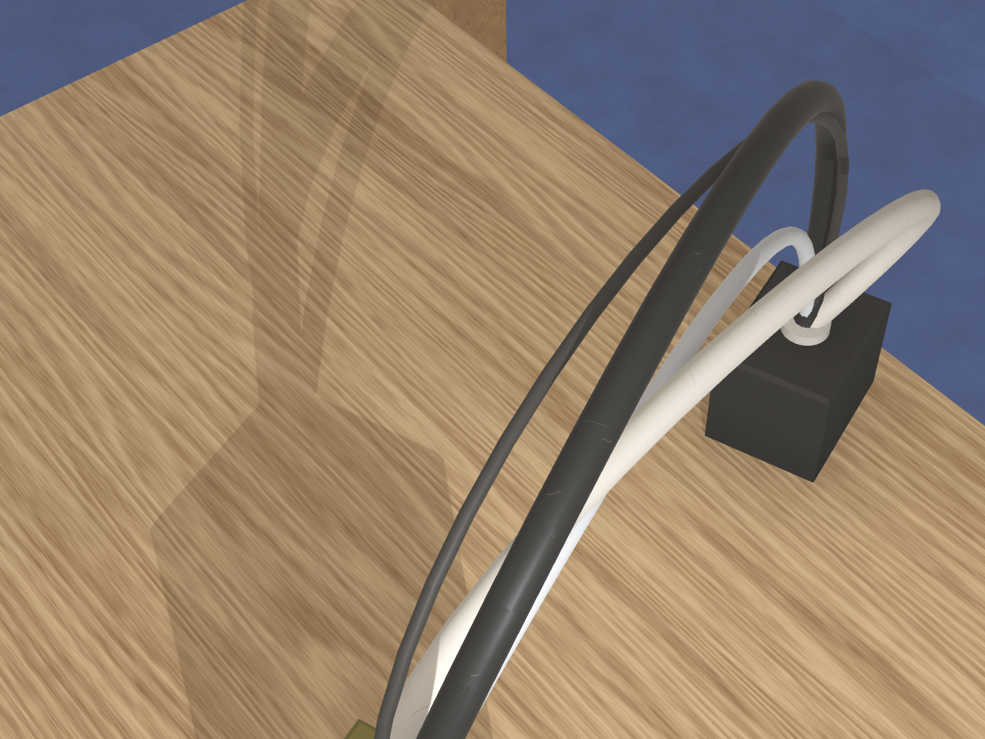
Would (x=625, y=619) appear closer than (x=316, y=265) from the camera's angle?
Yes

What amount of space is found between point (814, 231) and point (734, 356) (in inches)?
8.24

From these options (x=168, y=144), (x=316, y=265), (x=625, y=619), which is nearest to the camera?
(x=625, y=619)

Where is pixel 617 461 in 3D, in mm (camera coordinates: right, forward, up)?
(37, 512, -27)

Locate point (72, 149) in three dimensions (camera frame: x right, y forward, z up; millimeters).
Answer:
(-233, 948, 122)

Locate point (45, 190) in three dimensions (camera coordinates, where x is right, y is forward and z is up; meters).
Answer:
(-0.242, 0.926, 0.097)

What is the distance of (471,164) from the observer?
936 mm

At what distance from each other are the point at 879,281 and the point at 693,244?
4.515ft

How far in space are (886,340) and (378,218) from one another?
0.951m

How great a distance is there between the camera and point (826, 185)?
703mm

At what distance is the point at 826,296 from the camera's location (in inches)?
29.92

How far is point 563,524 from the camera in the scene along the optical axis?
1.406 feet

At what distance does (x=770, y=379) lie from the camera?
2.476 feet

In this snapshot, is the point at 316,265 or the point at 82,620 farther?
the point at 316,265

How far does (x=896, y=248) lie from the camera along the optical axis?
72.6 centimetres

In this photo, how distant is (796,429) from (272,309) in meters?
0.272

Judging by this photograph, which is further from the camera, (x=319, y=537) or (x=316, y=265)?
(x=316, y=265)

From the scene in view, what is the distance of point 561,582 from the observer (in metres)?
0.754

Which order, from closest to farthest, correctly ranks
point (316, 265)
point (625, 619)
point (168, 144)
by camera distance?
point (625, 619), point (316, 265), point (168, 144)

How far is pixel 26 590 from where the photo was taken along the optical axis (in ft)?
2.475

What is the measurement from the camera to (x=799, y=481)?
78.9cm

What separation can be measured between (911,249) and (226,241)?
109.8 cm

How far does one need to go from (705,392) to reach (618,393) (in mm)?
102
